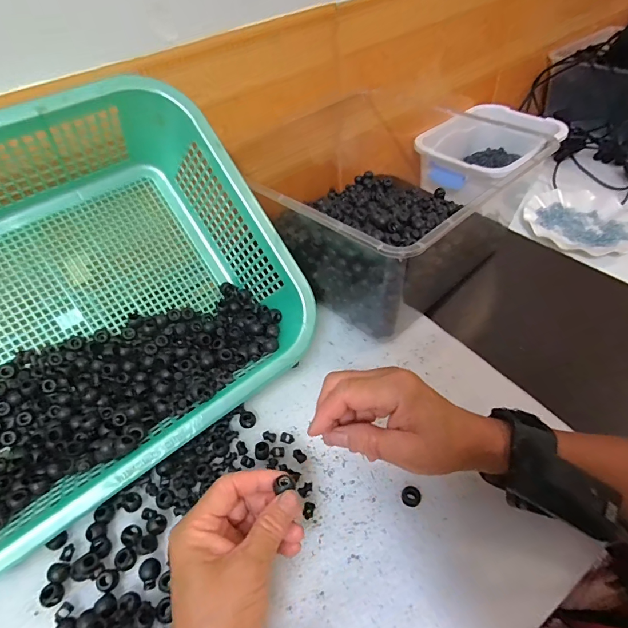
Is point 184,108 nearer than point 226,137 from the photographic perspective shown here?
Yes

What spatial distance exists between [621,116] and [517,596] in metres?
1.053

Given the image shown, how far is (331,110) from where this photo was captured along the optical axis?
0.620m

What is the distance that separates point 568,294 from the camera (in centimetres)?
50.0

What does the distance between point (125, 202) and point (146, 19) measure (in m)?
0.961

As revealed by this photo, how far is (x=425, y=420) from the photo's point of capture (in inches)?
10.46

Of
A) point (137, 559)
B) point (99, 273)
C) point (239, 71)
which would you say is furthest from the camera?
point (239, 71)

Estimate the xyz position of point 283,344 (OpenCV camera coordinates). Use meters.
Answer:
(-0.030, 0.030, 0.404)

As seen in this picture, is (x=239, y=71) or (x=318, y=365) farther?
(x=239, y=71)

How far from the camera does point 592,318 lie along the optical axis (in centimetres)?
46.9

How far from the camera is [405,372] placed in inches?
11.06

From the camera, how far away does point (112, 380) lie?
0.402 meters

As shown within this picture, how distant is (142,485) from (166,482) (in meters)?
0.021

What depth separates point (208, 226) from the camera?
0.457 meters

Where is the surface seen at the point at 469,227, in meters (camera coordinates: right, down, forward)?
(0.179, -0.100, 0.472)

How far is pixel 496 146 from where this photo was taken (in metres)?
0.913

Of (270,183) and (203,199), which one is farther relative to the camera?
(270,183)

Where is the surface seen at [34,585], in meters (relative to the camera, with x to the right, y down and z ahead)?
(-0.216, 0.209, 0.315)

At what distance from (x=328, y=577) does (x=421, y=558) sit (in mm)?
72

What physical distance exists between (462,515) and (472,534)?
0.015 metres

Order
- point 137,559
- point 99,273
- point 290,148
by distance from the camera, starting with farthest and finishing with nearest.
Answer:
point 290,148
point 99,273
point 137,559

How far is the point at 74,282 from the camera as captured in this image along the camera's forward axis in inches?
16.39

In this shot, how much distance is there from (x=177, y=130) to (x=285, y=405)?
0.293 m
